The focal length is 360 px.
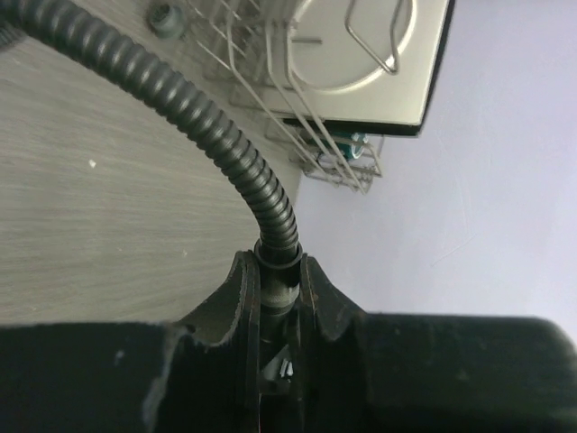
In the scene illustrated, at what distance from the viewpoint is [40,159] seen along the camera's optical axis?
0.276m

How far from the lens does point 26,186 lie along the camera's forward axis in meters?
0.272

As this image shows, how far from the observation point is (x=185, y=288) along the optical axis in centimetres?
49.0

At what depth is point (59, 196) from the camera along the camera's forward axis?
0.297 m

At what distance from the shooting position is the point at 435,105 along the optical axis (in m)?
0.727

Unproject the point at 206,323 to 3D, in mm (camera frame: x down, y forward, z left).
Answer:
(23, 77, 18)

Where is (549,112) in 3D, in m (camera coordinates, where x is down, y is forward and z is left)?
(-0.198, 0.654, -0.486)

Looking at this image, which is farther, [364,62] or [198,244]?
[198,244]

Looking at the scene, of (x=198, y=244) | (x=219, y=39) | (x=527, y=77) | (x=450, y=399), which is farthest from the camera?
(x=527, y=77)

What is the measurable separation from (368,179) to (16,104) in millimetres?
615

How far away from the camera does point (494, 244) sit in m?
0.682

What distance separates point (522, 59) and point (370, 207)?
401 mm

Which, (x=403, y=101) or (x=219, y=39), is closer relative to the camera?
(x=403, y=101)

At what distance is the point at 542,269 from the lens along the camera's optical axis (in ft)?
2.141

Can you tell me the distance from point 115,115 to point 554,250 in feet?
2.433

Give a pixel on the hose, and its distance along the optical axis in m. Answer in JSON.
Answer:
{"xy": [180, 95], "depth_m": 0.093}

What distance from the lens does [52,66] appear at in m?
0.269

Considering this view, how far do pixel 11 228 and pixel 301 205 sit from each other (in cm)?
60.2
